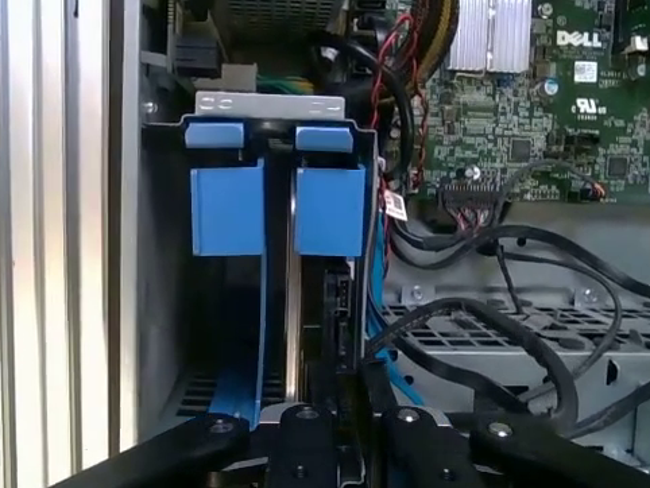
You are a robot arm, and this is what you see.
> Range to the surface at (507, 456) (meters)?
0.094 m
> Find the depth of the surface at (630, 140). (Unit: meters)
0.312 m
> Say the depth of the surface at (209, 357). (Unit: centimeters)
26.9 cm
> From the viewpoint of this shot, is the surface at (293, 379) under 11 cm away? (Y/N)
N
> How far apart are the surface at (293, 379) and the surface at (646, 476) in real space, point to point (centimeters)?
10.0 cm
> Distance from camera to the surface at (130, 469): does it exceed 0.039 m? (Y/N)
Y
